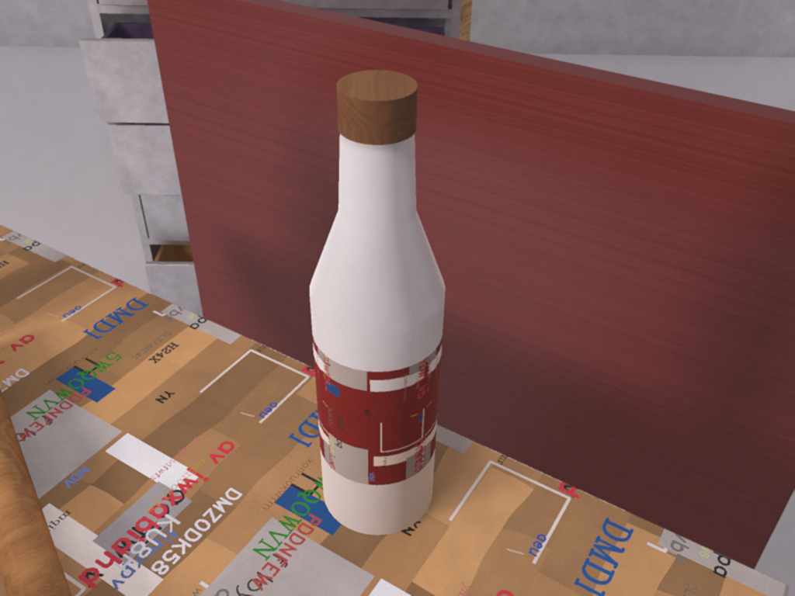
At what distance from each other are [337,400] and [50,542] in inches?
6.33

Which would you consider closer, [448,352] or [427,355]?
[427,355]

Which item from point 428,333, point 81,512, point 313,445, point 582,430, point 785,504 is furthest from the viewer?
point 582,430

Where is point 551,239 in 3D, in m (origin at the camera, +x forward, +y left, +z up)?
(0.608, -0.122, 0.046)

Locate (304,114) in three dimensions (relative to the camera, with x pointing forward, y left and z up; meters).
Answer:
(0.681, 0.082, 0.163)

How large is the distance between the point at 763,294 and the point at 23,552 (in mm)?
481

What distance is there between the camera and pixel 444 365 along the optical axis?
75.2 cm

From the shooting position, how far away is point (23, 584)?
347 millimetres

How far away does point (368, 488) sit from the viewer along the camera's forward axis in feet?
1.239

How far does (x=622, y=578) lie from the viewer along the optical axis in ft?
1.252

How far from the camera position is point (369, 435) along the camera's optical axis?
0.355 m

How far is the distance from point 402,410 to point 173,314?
0.840 ft

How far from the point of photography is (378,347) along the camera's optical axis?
1.056ft

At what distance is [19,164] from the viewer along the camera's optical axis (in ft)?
7.358

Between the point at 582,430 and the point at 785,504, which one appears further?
the point at 582,430

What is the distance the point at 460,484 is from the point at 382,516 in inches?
2.22

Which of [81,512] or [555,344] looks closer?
[81,512]

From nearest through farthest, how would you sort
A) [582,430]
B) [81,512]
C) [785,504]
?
[81,512] < [785,504] < [582,430]

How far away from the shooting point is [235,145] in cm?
75.0

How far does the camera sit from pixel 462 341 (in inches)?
28.38

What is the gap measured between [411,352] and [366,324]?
26 mm

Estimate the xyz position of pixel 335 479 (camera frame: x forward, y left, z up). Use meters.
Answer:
(0.386, 0.031, -0.091)

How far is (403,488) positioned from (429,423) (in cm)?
3.9
